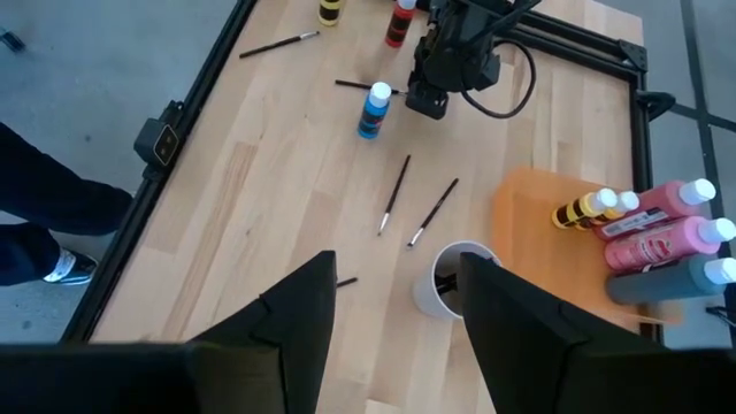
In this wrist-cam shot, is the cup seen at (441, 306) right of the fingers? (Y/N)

Y.

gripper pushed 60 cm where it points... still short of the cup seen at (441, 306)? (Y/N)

N.

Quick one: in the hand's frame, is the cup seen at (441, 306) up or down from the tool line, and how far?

Down by 18.9 cm.

